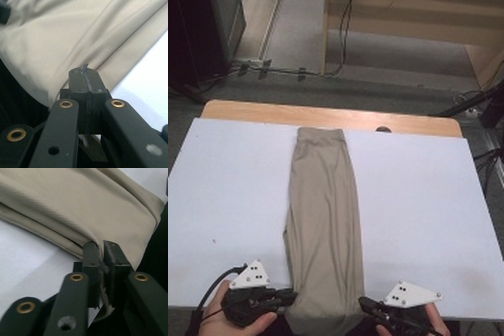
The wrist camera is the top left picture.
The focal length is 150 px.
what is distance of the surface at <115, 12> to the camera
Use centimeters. 16.0 centimeters
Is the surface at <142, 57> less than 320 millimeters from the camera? Yes
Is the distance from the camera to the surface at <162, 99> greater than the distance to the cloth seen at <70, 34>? No
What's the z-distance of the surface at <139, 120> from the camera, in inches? 2.5 inches
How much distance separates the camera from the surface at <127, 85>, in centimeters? 12.0 centimeters
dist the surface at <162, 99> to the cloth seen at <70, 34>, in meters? 0.104 meters
